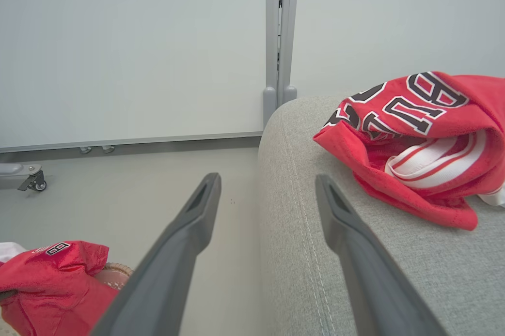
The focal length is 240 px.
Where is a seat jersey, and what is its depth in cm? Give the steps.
Position in the image: (433, 132)
Edges: (435, 223), (448, 74)
Size in the image = √((448 − 435)² + (223 − 74)²) = 150 px
True size ≈ 12.9 cm
Depth = focal length × true size / size in the image = 240 × 12.9 / 150 = 20.6 cm
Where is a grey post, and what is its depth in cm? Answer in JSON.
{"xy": [272, 58], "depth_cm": 68.0}
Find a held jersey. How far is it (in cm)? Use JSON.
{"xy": [45, 273], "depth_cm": 28.5}
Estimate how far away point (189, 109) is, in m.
0.76
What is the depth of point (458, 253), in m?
0.18
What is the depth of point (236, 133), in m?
0.83
